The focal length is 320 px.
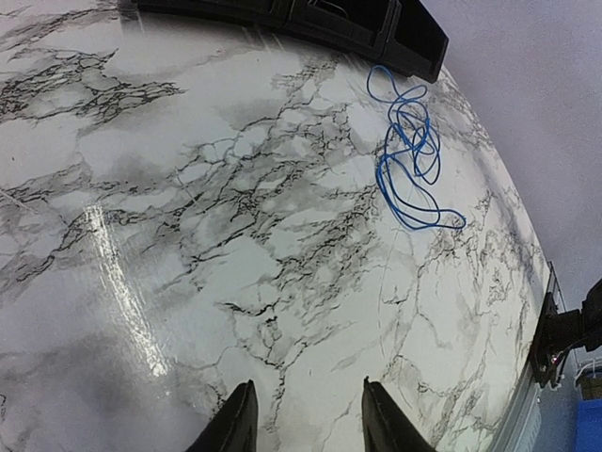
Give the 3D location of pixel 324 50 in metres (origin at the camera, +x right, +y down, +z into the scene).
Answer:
(0.018, -0.186, 0.288)

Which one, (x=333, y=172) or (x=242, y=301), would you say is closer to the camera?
(x=242, y=301)

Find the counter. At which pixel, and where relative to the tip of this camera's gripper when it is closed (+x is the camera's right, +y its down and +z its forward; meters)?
(189, 188), offset (-0.063, -0.076, 0.067)

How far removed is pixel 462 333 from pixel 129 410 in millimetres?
262

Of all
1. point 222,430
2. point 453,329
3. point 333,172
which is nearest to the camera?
point 222,430

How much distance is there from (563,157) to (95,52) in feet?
2.331

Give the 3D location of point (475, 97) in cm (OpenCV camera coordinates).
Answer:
(34.8, -27.8, 55.4)

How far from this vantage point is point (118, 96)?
15.1 centimetres

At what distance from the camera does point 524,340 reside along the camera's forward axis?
337mm

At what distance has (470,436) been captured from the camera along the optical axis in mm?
219

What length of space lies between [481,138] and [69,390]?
60.6cm

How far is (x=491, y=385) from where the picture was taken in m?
0.259

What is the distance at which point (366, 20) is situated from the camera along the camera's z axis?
0.925 feet

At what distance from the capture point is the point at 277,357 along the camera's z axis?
156 millimetres

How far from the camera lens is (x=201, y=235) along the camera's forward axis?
0.156 m

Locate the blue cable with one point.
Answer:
(409, 160)

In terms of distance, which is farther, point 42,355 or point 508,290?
point 508,290

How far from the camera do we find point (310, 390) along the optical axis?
15.8 centimetres

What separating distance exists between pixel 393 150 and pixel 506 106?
1.404 feet
